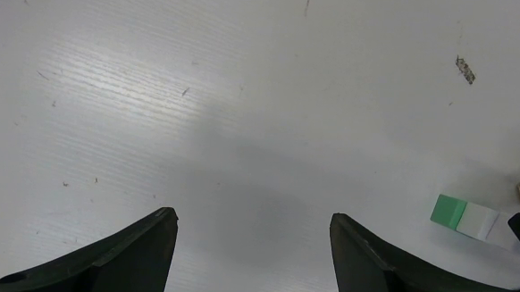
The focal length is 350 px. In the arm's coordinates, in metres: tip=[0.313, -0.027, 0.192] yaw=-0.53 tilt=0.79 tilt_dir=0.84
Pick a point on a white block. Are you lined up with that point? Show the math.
White block: pixel (478, 218)
Where the gripper would land if lowered vertically: (222, 174)
Offset right in the picture ≈ 0.230 m
Offset up in the picture ≈ -0.039 m
Picture right, in the arm's axes = (cos(yaw), sin(yaw)) = (cos(-0.53), sin(-0.53)) = (0.863, -0.506)
Picture up, in the arm's axes = (-sin(yaw), cos(yaw)) = (0.506, 0.863)
Move = offset right × picture right + offset up × picture up = 0.230 × (0.863, -0.506) + (-0.039) × (0.506, 0.863) = (0.179, -0.150) m
Goal = tip + move = (0.313, -0.027) + (0.179, -0.150) = (0.492, -0.177) m
Length of the move = √(0.179² + (-0.150)²) = 0.234 m
Lined up (within 0.02 m)? 0.234 ≥ 0.02, so no
